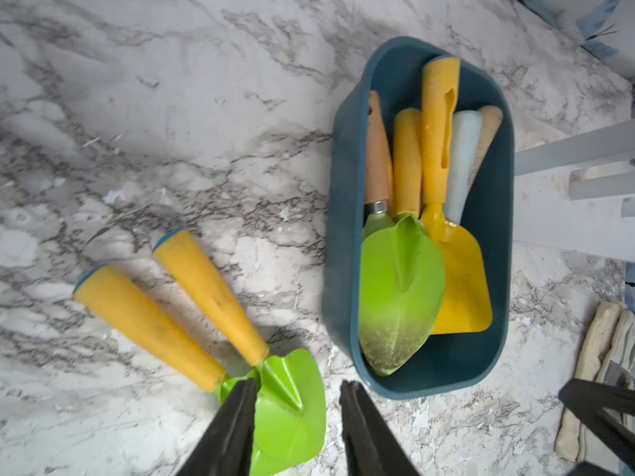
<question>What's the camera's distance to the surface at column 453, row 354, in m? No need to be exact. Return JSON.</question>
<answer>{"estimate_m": 0.24}</answer>
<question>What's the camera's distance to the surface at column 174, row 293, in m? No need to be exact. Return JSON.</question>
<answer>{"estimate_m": 0.18}</answer>
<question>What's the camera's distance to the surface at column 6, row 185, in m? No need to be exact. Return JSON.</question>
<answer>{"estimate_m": 0.14}</answer>
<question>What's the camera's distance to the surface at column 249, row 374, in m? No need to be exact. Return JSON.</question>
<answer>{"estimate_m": 0.18}</answer>
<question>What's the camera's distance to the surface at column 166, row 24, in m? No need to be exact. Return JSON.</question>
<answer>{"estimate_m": 0.18}</answer>
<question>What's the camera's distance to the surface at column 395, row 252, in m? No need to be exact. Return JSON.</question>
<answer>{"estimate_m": 0.19}</answer>
